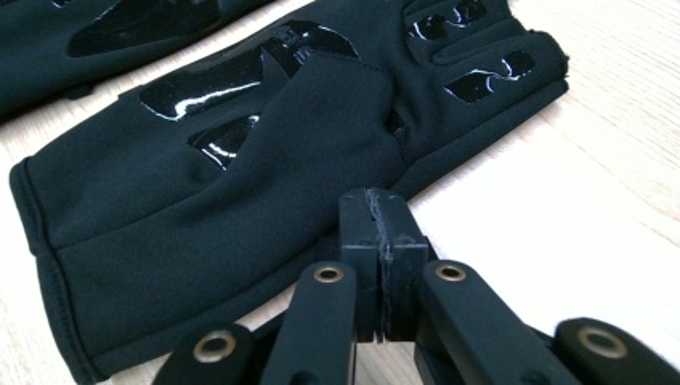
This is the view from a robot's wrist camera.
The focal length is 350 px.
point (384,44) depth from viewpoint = 135 mm
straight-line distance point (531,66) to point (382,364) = 108 mm
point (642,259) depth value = 105 mm
